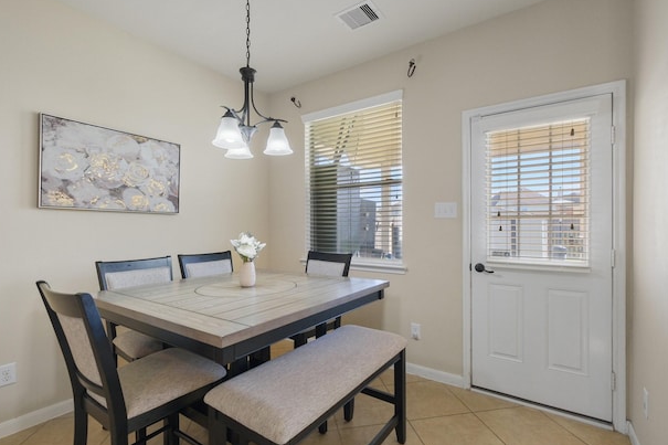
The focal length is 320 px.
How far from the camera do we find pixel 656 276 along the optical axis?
56.1 inches

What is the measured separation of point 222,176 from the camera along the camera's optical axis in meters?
3.21

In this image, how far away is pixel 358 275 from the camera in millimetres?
3003

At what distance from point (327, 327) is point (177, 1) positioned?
2.48 metres

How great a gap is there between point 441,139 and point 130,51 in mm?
2512

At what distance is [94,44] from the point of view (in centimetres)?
232

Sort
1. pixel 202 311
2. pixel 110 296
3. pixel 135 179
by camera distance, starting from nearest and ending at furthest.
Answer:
1. pixel 202 311
2. pixel 110 296
3. pixel 135 179

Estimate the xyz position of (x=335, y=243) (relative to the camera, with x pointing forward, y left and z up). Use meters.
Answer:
(3.26, -0.01, -0.21)

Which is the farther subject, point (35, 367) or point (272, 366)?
point (35, 367)

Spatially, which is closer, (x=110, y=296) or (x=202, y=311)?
(x=202, y=311)

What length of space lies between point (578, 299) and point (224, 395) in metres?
2.11

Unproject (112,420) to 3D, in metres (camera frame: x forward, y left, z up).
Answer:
(1.17, 0.79, -0.70)

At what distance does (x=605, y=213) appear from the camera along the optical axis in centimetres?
194

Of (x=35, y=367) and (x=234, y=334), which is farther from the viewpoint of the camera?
(x=35, y=367)

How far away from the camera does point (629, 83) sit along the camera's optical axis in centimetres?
186

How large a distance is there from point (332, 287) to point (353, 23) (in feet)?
6.33

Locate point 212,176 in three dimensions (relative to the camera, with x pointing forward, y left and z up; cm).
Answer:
(312, 116, 45)

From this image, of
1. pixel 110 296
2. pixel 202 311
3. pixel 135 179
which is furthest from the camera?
pixel 135 179

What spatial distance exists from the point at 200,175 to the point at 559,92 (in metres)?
2.88

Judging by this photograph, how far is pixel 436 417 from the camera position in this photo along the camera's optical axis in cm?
208

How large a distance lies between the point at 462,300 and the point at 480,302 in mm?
132

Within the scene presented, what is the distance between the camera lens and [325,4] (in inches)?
86.5

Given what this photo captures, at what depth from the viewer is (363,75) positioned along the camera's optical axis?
2955 millimetres
